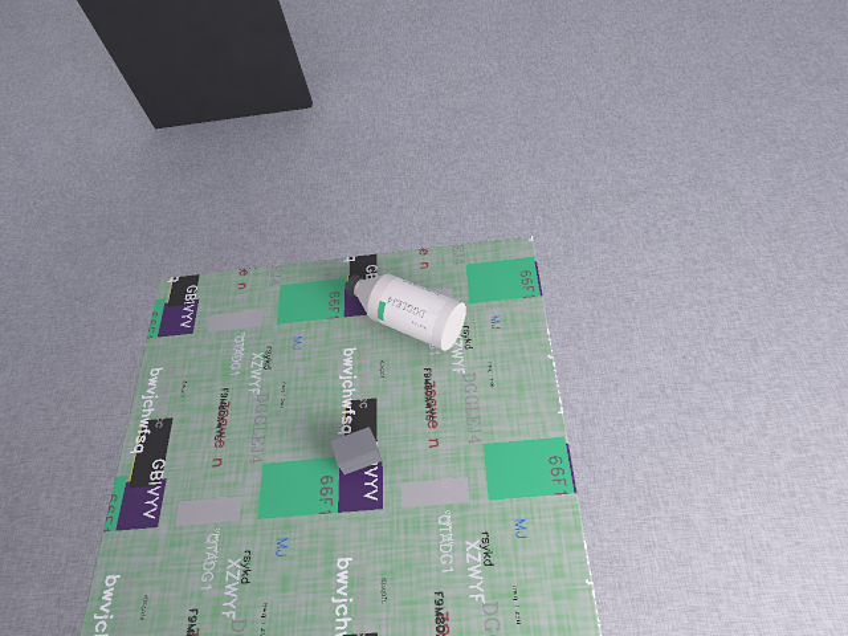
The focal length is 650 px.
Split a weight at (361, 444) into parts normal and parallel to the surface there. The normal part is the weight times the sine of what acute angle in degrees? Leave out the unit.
90
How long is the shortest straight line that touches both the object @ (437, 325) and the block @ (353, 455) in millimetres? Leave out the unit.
140
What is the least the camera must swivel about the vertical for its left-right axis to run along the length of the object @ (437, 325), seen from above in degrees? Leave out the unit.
30
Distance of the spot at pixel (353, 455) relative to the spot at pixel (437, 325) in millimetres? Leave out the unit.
195
